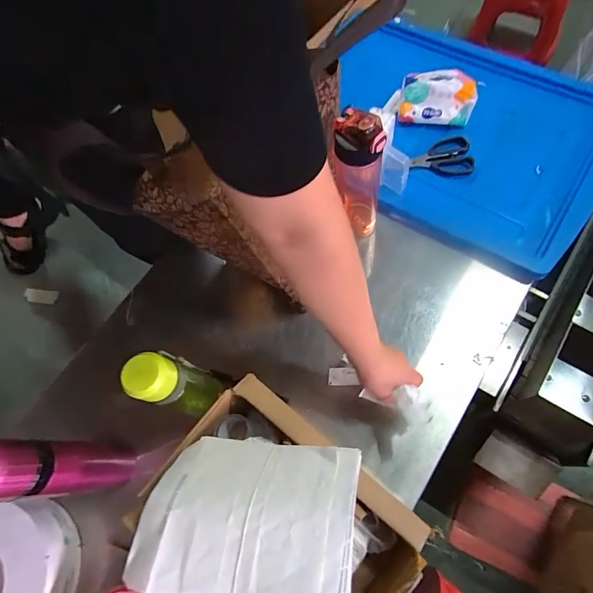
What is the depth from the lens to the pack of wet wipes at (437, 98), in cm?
70.1
